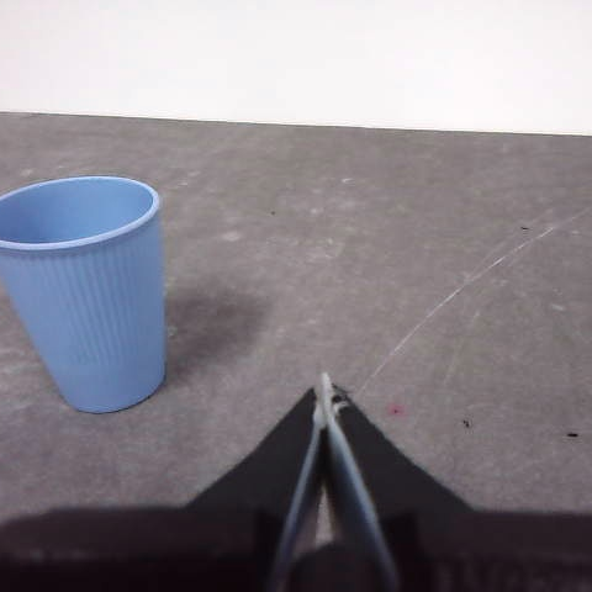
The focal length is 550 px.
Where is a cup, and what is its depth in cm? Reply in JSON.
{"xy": [73, 243], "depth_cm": 23.5}
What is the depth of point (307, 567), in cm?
11.2
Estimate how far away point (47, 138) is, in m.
0.693
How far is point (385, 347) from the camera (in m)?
0.346
